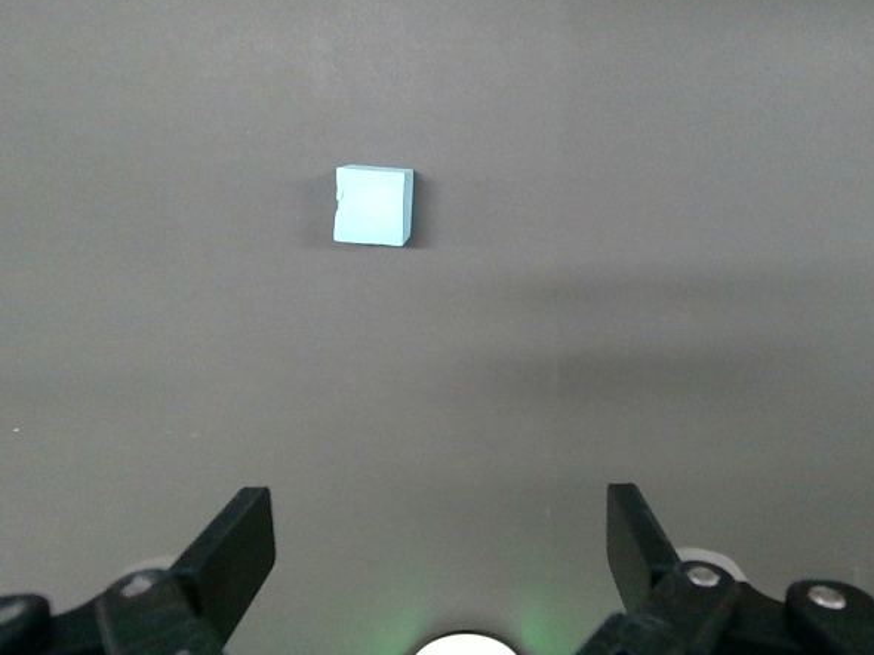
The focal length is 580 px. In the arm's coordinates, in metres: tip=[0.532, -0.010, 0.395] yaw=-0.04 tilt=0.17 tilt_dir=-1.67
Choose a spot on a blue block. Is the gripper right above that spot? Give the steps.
Blue block: at (374, 194)
Where the gripper would land: (471, 264)
Error right in the picture: about -0.079 m
Error up in the picture: about 0.072 m
Picture right, in the arm's axes = (cos(yaw), sin(yaw)) = (cos(-0.04), sin(-0.04)) = (0.999, -0.040)
Picture up, in the arm's axes = (-sin(yaw), cos(yaw)) = (0.040, 0.999)
Move = error right * picture right + error up * picture up = -0.079 * (0.999, -0.040) + 0.072 * (0.040, 0.999) = (-0.076, 0.075) m
New position = tip + move = (0.532, -0.010) + (-0.076, 0.075) = (0.456, 0.065) m
Length of the move = sqrt((-0.076)^2 + 0.075^2) = 0.107 m
Lined up (within 0.02 m)? 0.107 >= 0.02, so no
